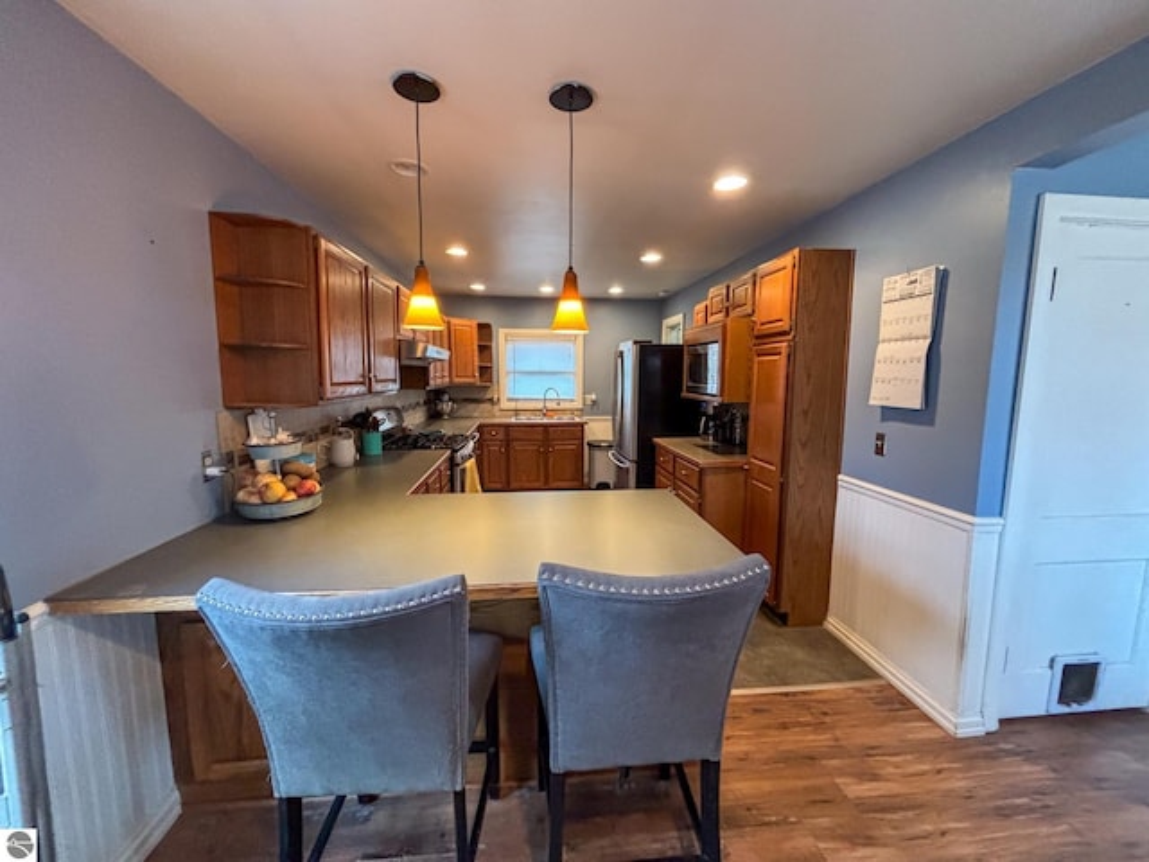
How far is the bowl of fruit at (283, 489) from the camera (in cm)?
192.2
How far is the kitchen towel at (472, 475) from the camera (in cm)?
429.1
